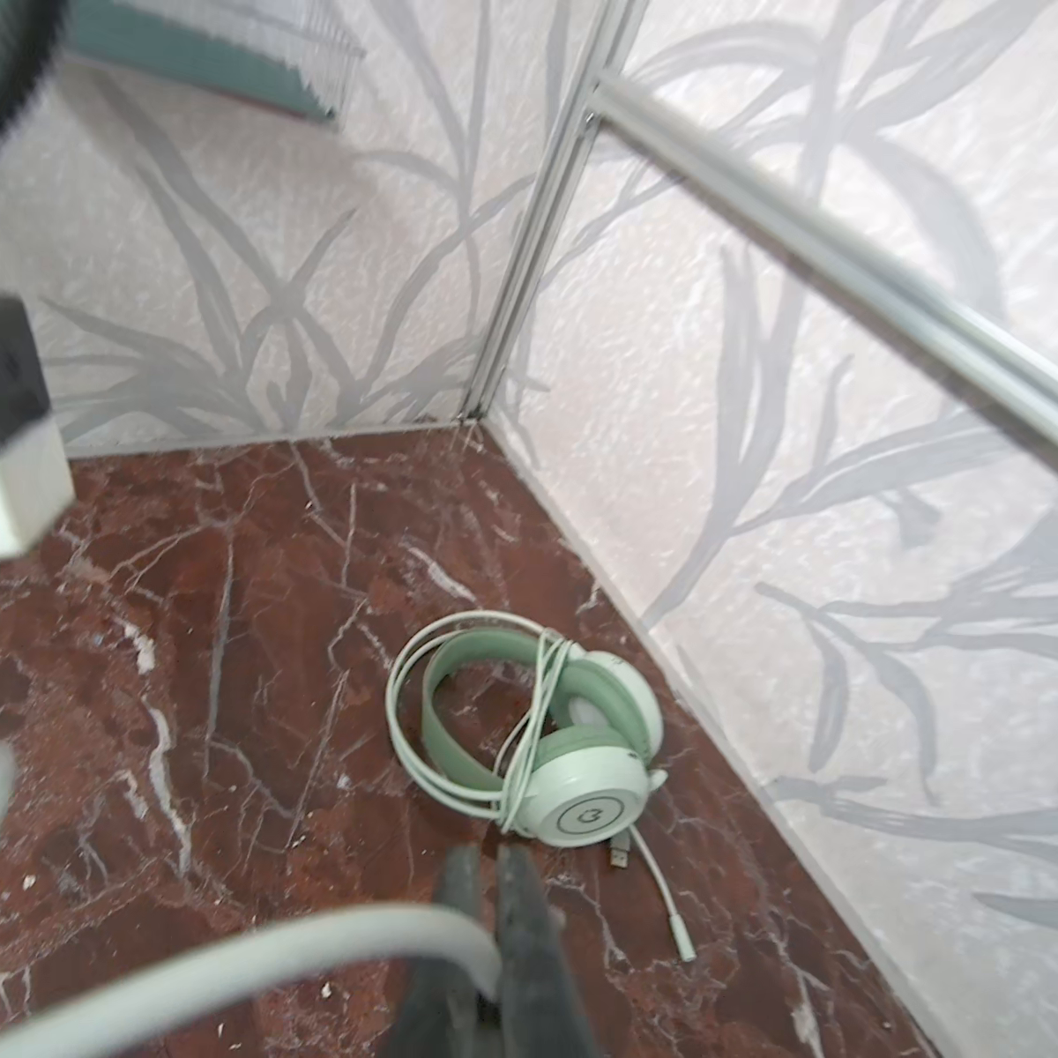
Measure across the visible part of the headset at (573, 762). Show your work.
Physical size ≈ 14.9 cm
Opposite edges: (526, 836), (634, 668)
Size in the image = √((634 - 526)² + (836 - 668)²) = 200 px
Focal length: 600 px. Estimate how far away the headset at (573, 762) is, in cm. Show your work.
Depth = focal length · physical size / size in the image = 600 · 14.9 / 200 = 44.7 cm
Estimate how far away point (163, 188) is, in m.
0.529
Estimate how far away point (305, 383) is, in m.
0.744
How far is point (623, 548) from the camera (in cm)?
72.5
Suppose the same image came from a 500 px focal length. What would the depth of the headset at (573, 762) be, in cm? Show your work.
Depth = focal length · physical size / size in the image = 500 · 14.9 / 200 = 37.2 cm
